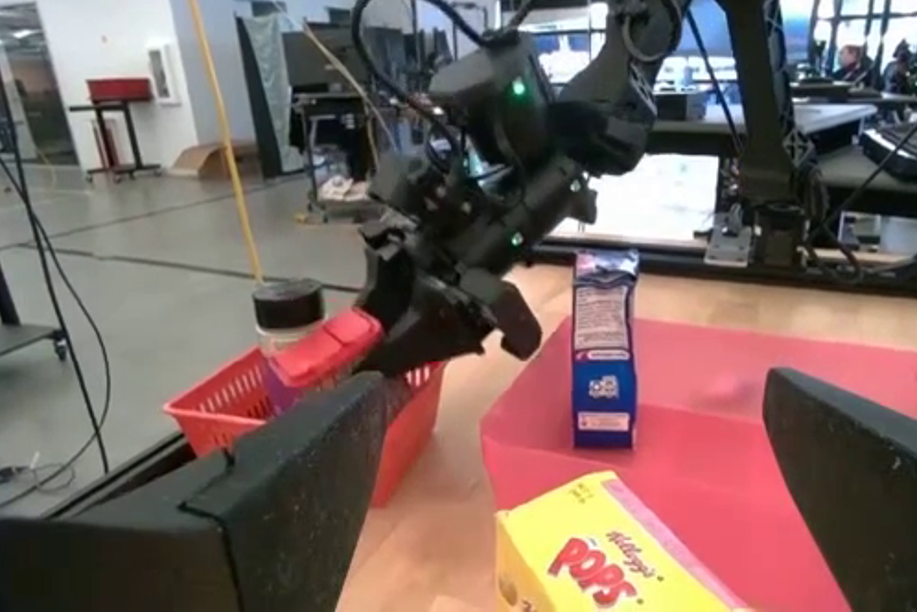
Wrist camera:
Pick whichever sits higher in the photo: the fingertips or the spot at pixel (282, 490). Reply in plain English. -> In the photo, the fingertips appear higher than the spot at pixel (282, 490).
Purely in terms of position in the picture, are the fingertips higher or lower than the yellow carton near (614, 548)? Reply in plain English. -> The fingertips are higher in the picture.
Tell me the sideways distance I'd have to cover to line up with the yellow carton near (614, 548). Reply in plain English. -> Laterally, the yellow carton lies away from the gripper tips by 0.6in to the right.
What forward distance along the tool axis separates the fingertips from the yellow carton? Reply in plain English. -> Ignoring sideways offset, the yellow carton is ahead of the fingertips along the gripper's axis by 1.0in.
